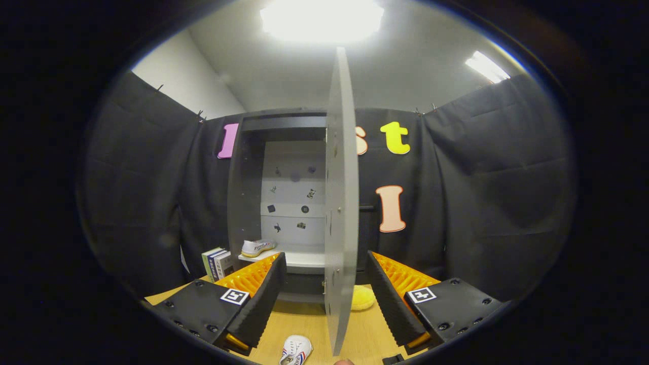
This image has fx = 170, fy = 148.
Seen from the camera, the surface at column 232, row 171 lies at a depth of 356mm.
